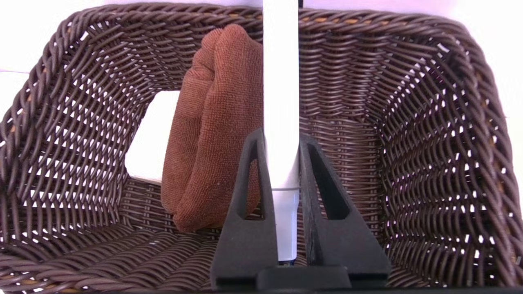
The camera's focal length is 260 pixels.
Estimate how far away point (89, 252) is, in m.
0.173
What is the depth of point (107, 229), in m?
0.213
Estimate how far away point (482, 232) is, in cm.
13.4
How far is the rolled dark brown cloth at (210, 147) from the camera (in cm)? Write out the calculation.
Physical size ≈ 13.8 cm
Endpoints: (189, 232), (241, 27)
Size in the image = √((241 - 189)² + (232 - 27)²) = 211 px
Distance from the camera = focal length × physical size / size in the image = 260 × 13.8 / 211 = 17.0 cm
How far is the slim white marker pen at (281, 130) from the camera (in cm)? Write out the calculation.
Physical size ≈ 1.7 cm
Endpoints: (264, 130), (298, 130)
Size in the image = 298 - 264 = 34 px
Distance from the camera = focal length × physical size / size in the image = 260 × 1.7 / 34 = 13.0 cm
